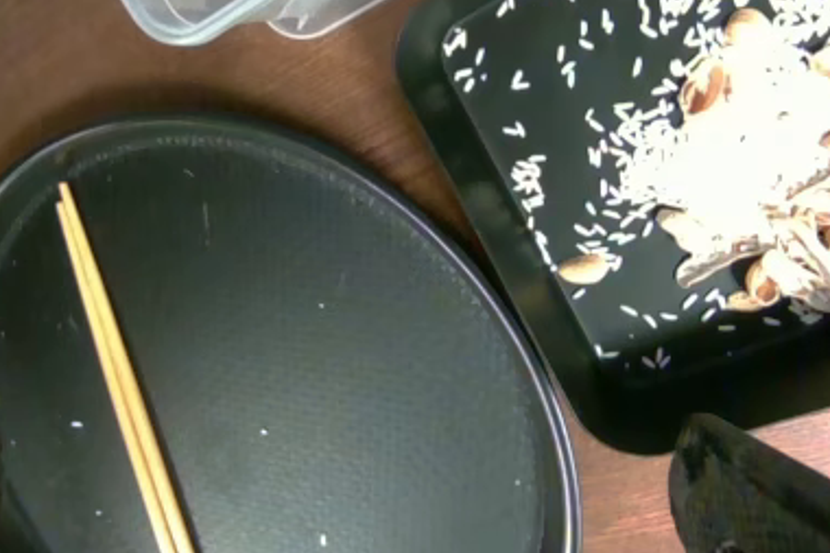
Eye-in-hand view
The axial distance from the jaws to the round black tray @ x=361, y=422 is 190 millimetres.
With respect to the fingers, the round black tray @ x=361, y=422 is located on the right.
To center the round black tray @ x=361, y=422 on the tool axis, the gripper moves 13 millimetres to the right and 171 millimetres down.
